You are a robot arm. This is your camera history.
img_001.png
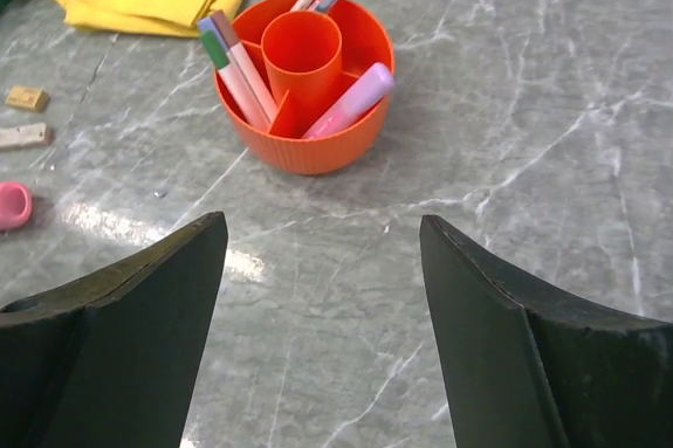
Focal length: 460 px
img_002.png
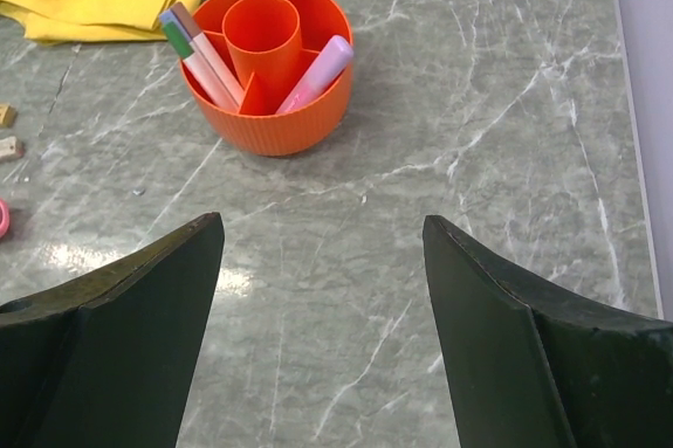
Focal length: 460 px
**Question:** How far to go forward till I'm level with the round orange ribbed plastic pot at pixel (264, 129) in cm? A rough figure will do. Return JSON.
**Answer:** {"value_cm": 18}

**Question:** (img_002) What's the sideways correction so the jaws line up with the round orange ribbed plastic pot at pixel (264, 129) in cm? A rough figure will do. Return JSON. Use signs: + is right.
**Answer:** {"right_cm": -6}

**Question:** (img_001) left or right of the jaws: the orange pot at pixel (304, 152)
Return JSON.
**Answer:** {"value": "left"}

